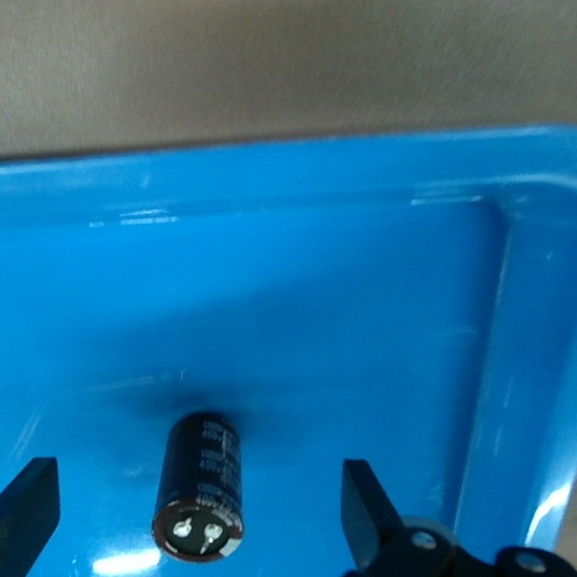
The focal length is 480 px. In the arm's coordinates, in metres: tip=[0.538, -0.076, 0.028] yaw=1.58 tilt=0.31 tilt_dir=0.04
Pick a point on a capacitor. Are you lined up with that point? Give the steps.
Capacitor: at (200, 485)
Spot straight below the gripper: (199, 486)
Error right in the picture ≈ 0.001 m
Error up in the picture ≈ 0.009 m
Picture right, in the arm's axes = (cos(yaw), sin(yaw)) = (cos(1.58), sin(1.58)) = (-0.009, 1.000)
Picture up, in the arm's axes = (-sin(yaw), cos(yaw)) = (-1.000, -0.009)
Move = error right * picture right + error up * picture up = 0.001 * (-0.009, 1.000) + 0.009 * (-1.000, -0.009) = (-0.009, 0.001) m
Target = tip + move = (0.538, -0.076) + (-0.009, 0.001) = (0.529, -0.075) m
Length of the move = sqrt((-0.009)^2 + 0.001^2) = 0.009 m
Lined up (within 0.02 m)? 0.009 < 0.02, so yes
